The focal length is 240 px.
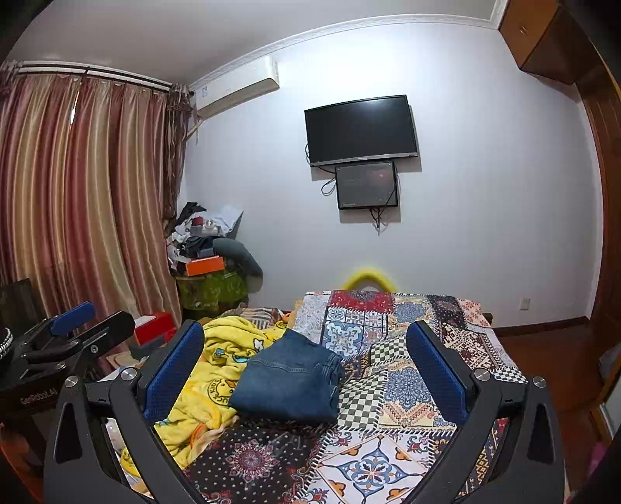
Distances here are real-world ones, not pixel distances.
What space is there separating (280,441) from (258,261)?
1.590 meters

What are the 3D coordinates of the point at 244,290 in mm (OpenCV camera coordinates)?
(-475, 260, 1879)

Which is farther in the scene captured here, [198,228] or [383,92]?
[198,228]

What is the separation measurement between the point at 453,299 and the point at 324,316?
1.792 feet

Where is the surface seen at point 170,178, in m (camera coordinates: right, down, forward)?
(-1.172, -0.700, 1.804)

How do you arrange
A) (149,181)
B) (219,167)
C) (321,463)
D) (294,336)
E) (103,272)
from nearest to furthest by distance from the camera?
(321,463), (294,336), (103,272), (149,181), (219,167)

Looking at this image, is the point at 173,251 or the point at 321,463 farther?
the point at 173,251

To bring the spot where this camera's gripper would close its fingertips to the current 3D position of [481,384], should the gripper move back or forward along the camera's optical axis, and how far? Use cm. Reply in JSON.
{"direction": "back", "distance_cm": 7.3}

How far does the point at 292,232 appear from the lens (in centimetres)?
173.9

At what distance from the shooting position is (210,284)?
153.7 cm

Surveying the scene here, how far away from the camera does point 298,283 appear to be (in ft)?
5.932

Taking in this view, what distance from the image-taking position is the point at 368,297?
2.914ft

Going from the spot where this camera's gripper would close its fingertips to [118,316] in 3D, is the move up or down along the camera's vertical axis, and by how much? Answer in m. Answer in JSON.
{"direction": "down", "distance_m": 0.029}

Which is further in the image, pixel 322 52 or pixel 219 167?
pixel 219 167

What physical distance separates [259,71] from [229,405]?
6.616ft

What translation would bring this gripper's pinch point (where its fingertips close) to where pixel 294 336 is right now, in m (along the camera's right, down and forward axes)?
(-0.027, 0.179, 0.504)

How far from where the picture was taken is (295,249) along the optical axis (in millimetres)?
1756

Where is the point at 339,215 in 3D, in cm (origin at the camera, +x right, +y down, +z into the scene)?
(24.3, -28.4, 158.0)

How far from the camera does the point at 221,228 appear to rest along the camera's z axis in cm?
172.1

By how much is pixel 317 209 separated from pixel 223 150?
991 mm

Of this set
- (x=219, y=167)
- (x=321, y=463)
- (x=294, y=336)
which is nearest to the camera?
(x=321, y=463)

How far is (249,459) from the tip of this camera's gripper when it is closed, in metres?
0.404

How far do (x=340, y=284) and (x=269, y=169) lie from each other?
994 millimetres

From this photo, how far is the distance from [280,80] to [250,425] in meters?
2.060

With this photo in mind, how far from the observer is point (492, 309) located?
1289mm

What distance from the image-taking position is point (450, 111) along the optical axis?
44.25 inches

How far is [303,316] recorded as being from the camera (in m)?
0.803
